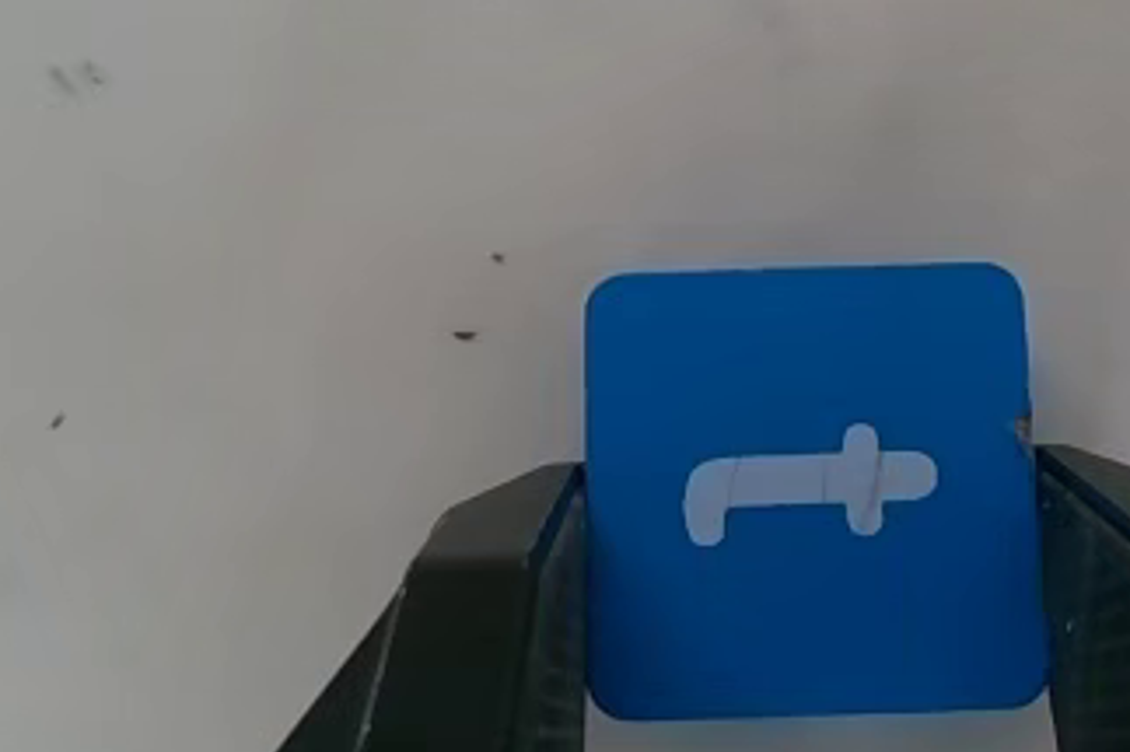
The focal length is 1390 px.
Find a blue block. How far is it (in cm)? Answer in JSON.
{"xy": [806, 438], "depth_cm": 9.4}
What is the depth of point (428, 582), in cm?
7.4
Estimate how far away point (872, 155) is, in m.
0.112
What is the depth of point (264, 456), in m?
0.109
